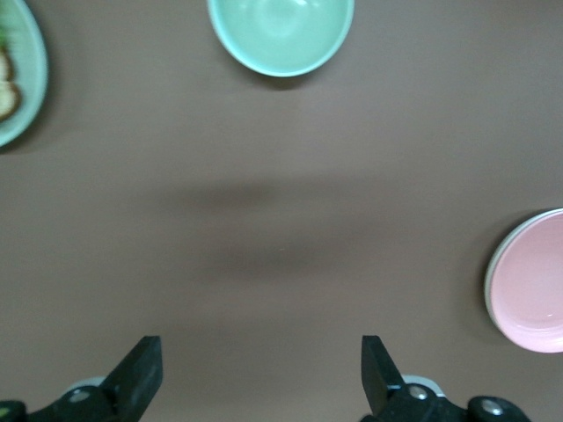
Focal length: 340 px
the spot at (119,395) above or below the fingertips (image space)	Below.
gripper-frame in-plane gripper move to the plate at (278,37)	4 mm to the right, 235 mm up.
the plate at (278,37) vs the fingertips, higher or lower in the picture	Higher.
